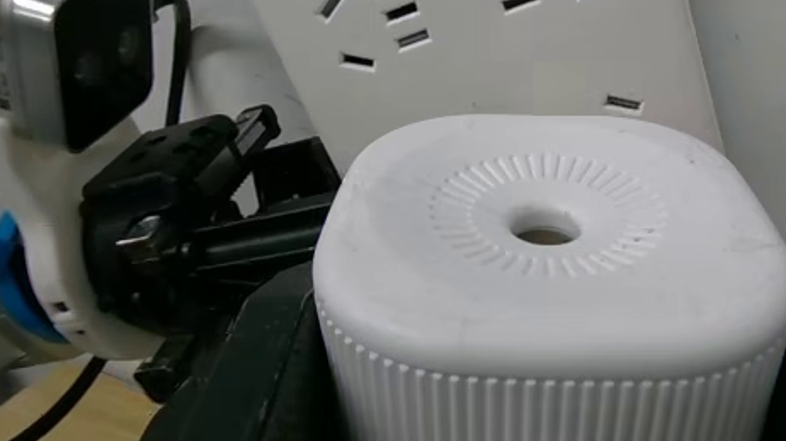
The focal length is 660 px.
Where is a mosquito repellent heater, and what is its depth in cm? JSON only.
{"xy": [555, 298], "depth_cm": 6.8}
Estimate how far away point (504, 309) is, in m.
0.07
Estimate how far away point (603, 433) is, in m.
0.07
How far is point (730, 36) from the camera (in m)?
0.15
